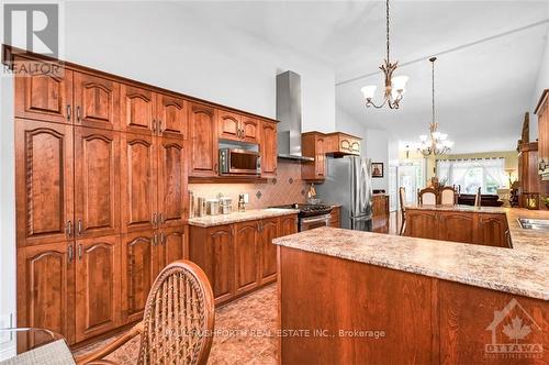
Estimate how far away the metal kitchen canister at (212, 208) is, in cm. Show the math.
Edges: (213, 198), (213, 215)
Real size ≈ 20.4 cm
Size in the image = 215 - 198 = 17 px
Focal length ≈ 270 px
Depth = focal length · real size / size in the image = 270 · 20.4 / 17 = 324.0 cm
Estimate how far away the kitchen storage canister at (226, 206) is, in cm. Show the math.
Edges: (225, 196), (225, 214)
Real size ≈ 22.6 cm
Size in the image = 214 - 196 = 18 px
Depth = focal length · real size / size in the image = 270 · 22.6 / 18 = 339.0 cm
